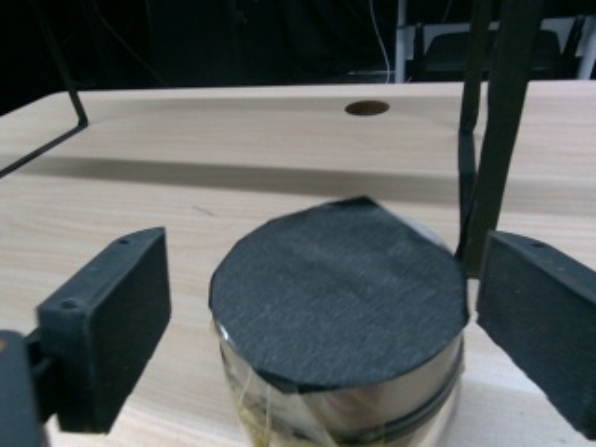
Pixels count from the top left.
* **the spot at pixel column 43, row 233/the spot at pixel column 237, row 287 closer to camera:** The spot at pixel column 237, row 287.
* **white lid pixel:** Not in view.
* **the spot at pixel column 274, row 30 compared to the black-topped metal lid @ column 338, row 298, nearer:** The black-topped metal lid @ column 338, row 298.
